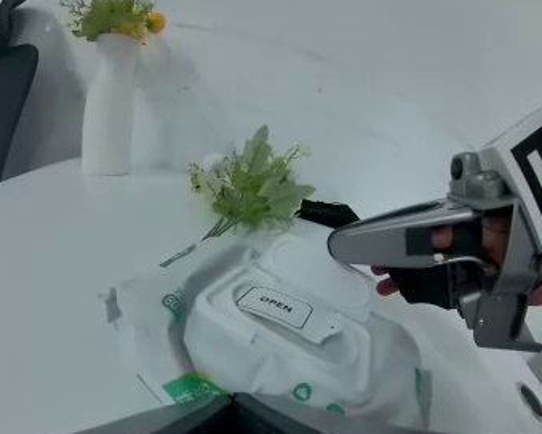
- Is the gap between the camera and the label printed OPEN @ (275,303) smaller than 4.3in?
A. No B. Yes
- A
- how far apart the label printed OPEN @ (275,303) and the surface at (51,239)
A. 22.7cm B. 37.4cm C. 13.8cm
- A
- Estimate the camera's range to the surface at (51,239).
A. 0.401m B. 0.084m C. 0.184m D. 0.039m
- C
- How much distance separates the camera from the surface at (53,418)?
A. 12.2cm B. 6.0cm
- B
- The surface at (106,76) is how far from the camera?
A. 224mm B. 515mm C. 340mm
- C
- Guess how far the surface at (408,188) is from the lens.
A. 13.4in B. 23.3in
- B
